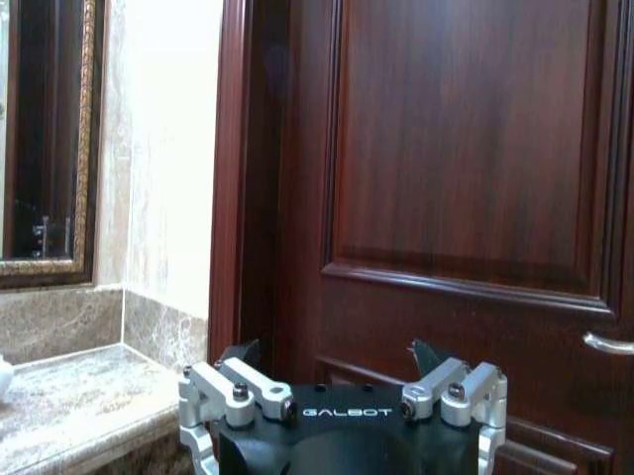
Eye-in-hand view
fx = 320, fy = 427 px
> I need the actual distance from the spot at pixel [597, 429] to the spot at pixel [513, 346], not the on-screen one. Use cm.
That's roughly 10.9 cm.
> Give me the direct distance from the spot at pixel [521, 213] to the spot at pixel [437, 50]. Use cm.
Roughly 23.5 cm.
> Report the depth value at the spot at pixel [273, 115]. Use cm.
About 67.0 cm from the camera.
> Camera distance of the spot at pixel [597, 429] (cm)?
The depth is 39.3 cm.
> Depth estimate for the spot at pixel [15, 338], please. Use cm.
I'd estimate 67.6 cm.
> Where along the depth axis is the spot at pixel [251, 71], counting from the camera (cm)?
About 62.1 cm from the camera.
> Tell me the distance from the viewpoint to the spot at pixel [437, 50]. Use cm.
Estimated at 52.1 cm.
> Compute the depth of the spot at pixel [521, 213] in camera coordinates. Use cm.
About 44.7 cm.
